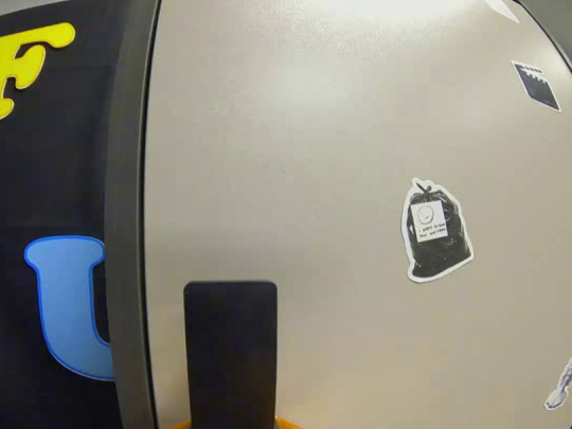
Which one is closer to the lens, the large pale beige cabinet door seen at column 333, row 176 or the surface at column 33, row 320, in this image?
large pale beige cabinet door seen at column 333, row 176
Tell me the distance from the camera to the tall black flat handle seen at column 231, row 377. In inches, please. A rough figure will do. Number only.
4
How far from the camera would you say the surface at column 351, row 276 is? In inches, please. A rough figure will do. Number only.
6
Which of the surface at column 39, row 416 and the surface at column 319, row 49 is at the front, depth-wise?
surface at column 319, row 49
